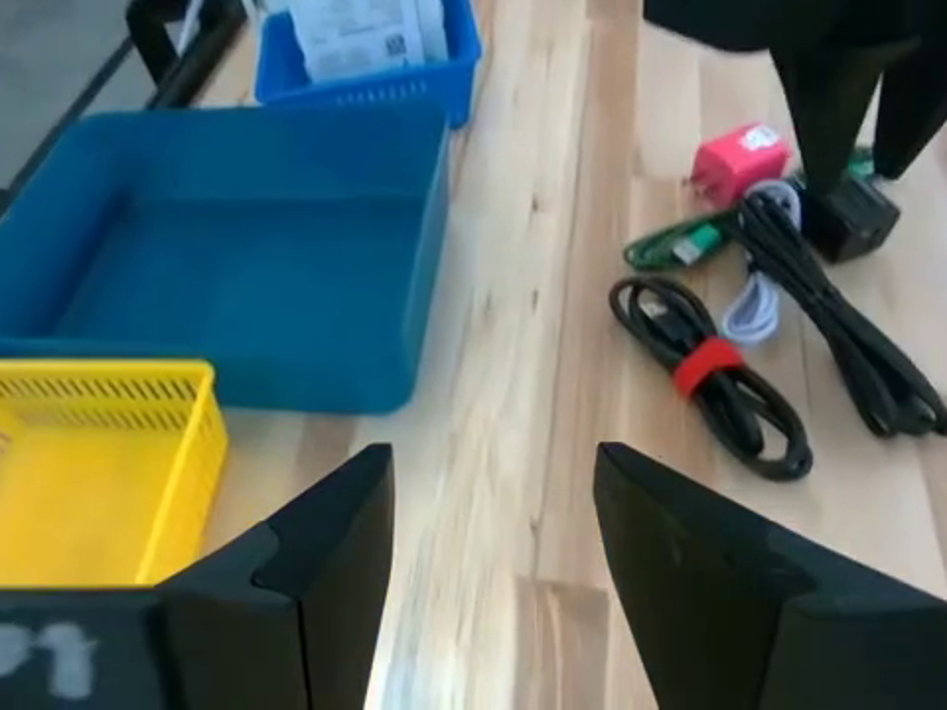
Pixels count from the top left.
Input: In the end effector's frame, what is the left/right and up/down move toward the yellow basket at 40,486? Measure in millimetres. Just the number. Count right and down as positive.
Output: (-224, 121)
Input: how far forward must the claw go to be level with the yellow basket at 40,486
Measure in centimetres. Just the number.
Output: 19.5
